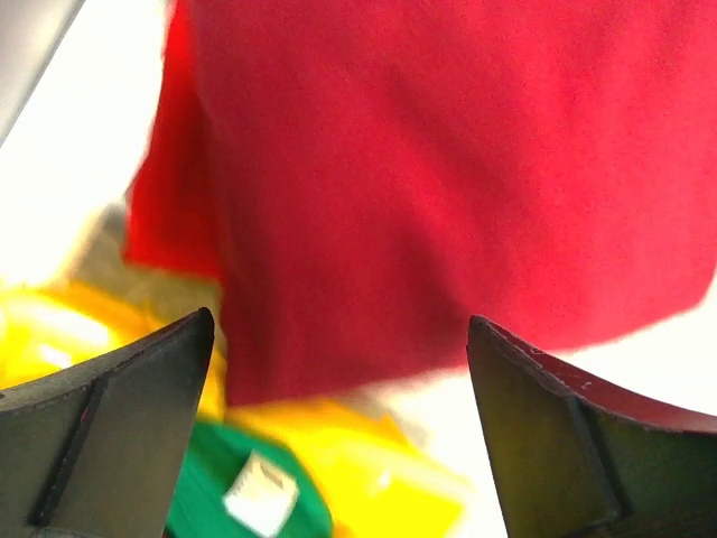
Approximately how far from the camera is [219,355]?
8.44 inches

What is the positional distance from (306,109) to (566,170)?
125 mm

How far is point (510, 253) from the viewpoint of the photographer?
20.7cm

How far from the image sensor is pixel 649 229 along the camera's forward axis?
0.224 metres

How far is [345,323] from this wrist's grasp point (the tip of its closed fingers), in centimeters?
4.8

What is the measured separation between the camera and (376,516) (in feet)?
0.850

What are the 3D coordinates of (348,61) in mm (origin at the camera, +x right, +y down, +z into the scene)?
(-3, -81, 167)

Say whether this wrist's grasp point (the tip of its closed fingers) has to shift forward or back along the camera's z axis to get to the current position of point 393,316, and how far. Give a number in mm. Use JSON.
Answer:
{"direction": "forward", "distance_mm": 51}

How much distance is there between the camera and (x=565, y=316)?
8.62 inches

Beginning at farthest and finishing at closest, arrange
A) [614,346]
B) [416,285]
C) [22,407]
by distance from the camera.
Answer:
[614,346], [416,285], [22,407]

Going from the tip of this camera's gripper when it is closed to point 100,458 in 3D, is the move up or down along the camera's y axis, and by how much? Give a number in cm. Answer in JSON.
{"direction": "down", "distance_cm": 1.9}

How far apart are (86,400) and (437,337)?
0.506 ft

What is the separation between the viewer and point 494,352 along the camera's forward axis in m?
0.120

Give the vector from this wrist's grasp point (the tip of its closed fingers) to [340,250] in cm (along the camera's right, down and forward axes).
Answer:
(-0.1, -2.7, 3.7)

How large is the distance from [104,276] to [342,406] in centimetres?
14.2

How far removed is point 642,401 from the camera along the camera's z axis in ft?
0.258

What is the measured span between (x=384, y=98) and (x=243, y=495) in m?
0.200

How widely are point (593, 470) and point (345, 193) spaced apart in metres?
0.134

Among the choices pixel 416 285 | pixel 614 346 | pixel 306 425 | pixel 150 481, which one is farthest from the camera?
pixel 614 346

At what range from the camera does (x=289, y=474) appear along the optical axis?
0.789ft

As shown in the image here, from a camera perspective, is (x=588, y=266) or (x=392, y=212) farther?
(x=588, y=266)

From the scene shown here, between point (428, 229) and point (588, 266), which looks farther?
point (588, 266)

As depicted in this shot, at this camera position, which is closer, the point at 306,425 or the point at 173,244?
the point at 173,244

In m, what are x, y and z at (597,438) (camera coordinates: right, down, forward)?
(0.038, 0.026, 0.068)

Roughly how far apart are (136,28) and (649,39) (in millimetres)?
232

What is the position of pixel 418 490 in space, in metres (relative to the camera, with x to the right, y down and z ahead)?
(0.035, 0.124, 0.247)

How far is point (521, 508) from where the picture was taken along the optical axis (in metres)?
0.100
